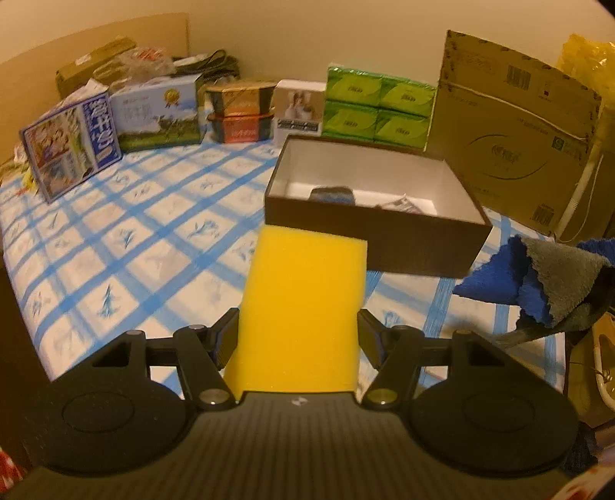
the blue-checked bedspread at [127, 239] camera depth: 46.6 cm.
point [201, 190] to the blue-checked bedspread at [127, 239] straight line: 19.7 cm.
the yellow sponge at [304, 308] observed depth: 14.6 cm.
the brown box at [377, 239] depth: 39.7 cm.
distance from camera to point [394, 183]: 59.5 cm.
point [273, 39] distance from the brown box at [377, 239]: 129.0 cm.
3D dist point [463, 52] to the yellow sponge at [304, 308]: 64.1 cm.
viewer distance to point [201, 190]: 59.3 cm.
